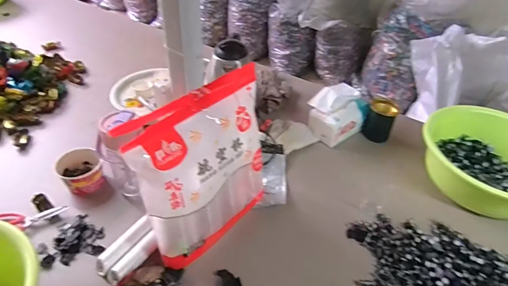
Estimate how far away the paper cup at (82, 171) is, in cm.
78.7
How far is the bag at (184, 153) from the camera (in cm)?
66.6
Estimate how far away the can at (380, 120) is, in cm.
97.8
